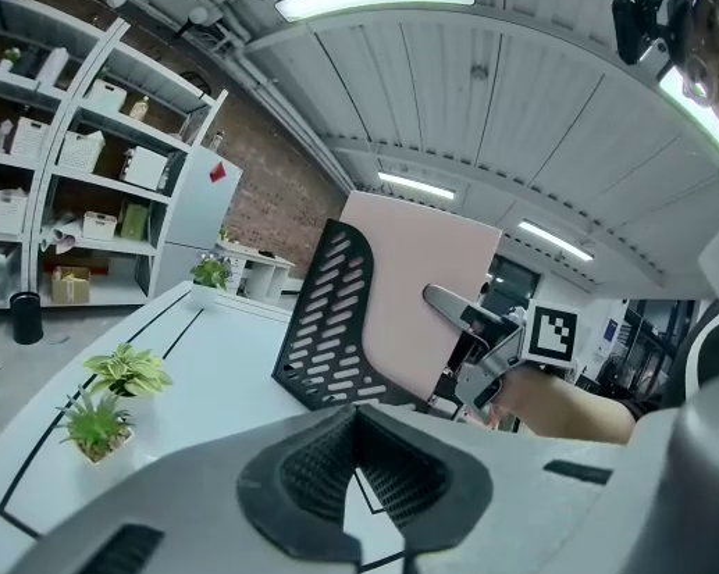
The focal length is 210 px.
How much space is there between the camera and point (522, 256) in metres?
3.826

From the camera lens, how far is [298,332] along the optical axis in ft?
1.176

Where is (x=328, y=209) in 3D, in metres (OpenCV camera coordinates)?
(-0.666, -1.729, 4.493)

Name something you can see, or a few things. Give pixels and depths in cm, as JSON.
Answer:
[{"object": "folder", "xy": [409, 250], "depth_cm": 29.1}, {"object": "holder", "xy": [326, 325], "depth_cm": 33.7}]

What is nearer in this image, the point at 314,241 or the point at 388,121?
the point at 388,121

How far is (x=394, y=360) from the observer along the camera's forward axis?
29.4 centimetres

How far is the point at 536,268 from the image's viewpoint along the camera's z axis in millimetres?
3741

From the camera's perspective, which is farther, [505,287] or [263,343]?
[505,287]

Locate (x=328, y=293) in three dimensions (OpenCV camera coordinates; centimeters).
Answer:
(-5.0, 1.1, 34.0)

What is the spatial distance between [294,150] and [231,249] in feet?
6.462

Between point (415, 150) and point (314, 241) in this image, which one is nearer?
point (415, 150)

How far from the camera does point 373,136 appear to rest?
2857 mm

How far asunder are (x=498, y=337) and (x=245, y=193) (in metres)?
3.253

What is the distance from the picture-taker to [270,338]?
0.530m

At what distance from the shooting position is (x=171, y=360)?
0.269 m

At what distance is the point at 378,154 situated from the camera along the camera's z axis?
2953 mm

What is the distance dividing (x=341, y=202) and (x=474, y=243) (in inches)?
196.12

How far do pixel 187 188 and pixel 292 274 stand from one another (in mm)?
2983
